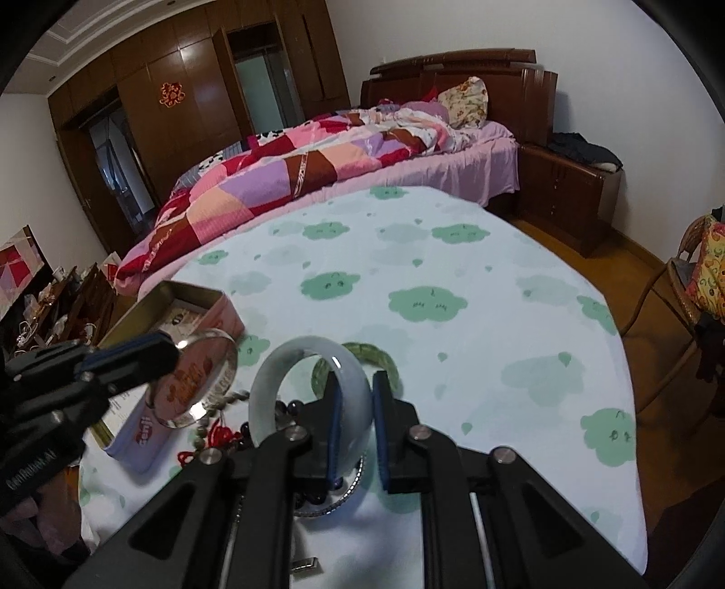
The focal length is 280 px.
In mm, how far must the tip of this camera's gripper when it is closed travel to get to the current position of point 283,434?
57

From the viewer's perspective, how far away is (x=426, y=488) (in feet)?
0.208

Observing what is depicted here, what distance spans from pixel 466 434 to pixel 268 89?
170.89 inches

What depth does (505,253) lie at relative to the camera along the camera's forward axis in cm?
26.5

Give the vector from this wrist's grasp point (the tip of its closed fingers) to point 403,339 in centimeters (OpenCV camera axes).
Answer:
(3.9, -1.2, 9.6)

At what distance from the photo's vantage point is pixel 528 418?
147mm

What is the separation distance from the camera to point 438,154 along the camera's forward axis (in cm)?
107.6

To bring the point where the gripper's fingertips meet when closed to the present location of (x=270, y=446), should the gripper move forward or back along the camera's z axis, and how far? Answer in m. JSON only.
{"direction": "back", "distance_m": 0.059}

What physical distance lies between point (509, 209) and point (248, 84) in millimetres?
3660

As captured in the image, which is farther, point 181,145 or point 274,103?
point 274,103

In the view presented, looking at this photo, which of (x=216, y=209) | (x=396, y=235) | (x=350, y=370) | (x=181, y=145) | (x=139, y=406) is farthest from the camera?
(x=181, y=145)

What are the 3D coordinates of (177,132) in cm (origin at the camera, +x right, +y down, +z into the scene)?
(-195.7, -197.2, 215.0)

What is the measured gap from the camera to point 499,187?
3.907 ft

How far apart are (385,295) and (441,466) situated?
0.695ft

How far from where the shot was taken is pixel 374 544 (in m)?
0.117

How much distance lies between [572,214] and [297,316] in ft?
4.730

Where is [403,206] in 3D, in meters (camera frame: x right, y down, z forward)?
(0.073, -0.150, 0.380)

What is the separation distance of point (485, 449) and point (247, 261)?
1.184 ft

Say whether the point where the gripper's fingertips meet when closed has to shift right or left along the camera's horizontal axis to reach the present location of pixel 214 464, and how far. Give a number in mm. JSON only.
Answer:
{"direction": "left", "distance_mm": 40}

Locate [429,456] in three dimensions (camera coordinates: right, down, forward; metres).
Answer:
(0.021, 0.041, 0.068)

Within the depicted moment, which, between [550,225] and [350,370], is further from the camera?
[550,225]

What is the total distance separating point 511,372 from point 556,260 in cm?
15.8

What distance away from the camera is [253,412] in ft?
0.450

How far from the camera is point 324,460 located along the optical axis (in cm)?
7.1

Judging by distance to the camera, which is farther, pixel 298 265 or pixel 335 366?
pixel 298 265

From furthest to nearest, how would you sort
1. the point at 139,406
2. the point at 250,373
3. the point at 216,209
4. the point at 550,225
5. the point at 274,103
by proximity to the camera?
1. the point at 274,103
2. the point at 550,225
3. the point at 216,209
4. the point at 250,373
5. the point at 139,406

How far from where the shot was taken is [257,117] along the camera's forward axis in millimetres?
3014
